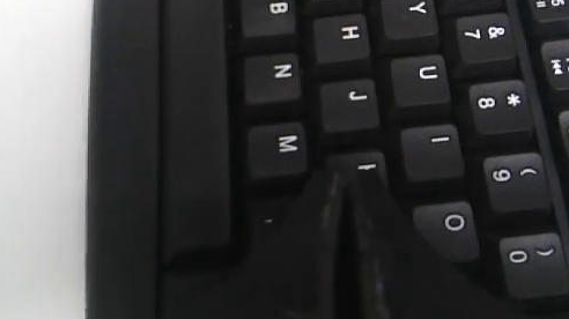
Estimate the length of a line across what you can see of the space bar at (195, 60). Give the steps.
Actual size: about 1.7 cm
Edges: (163, 60), (226, 60)
Size in the image = 226 - 163 = 63 px
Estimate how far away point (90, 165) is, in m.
0.147
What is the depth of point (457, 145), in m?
0.140
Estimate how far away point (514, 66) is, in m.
0.148
